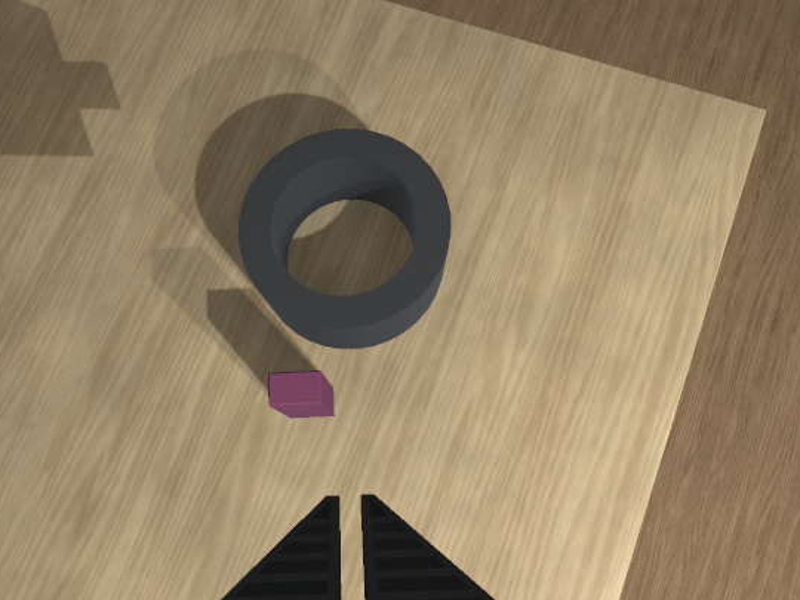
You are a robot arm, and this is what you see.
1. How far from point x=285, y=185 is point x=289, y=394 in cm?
11.3 cm
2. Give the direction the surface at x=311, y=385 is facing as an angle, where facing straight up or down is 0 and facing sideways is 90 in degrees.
2°
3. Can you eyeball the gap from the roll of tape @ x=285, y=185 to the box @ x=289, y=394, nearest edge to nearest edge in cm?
2.3 cm
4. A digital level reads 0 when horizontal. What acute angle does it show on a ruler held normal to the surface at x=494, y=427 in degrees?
90°
